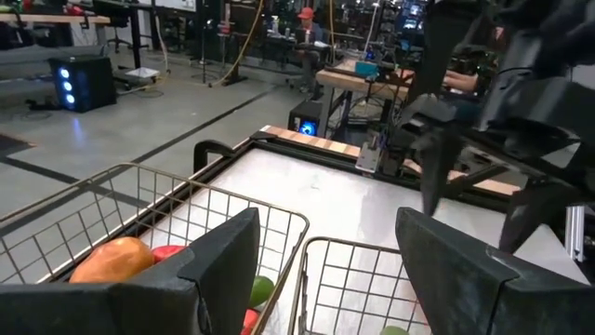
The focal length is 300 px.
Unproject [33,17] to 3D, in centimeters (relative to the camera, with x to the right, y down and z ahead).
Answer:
(-237.0, -136.1, 265.4)

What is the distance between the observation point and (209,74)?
493.8cm

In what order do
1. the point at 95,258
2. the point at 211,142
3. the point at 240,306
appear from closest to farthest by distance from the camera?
the point at 240,306 → the point at 95,258 → the point at 211,142

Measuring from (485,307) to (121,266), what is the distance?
38.7 cm

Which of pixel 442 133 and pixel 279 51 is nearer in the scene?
pixel 442 133

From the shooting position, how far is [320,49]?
4198 millimetres

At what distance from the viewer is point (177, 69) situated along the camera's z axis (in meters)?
5.072

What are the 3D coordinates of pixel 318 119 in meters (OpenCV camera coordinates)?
(0.137, -0.390, 2.316)

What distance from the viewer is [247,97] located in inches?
169.79

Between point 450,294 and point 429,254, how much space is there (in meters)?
0.012

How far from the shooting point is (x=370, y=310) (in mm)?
412

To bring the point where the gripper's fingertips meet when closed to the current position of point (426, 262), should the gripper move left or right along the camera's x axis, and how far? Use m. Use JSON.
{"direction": "right", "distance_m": 0.026}

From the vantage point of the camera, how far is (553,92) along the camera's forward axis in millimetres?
216

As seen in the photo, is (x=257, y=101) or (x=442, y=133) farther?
(x=257, y=101)

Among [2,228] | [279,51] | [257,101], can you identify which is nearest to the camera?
[2,228]

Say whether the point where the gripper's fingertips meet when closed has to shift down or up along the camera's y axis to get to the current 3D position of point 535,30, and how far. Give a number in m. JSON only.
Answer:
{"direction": "up", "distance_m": 0.152}

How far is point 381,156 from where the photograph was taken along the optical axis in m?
0.755

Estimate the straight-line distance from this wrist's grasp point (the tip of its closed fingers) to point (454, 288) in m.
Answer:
0.047

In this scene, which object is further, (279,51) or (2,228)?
(279,51)

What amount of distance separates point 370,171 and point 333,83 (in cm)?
133.4

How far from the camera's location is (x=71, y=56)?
9.857ft

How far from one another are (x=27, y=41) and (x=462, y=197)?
398.4 cm

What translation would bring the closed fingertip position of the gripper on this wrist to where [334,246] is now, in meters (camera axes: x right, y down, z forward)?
(0.048, 0.112, 0.413)

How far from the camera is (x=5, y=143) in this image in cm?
235.0

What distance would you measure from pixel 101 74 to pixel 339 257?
3631mm

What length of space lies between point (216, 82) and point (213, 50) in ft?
2.020

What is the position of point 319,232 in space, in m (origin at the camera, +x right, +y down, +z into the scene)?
(0.034, 0.112, 0.549)
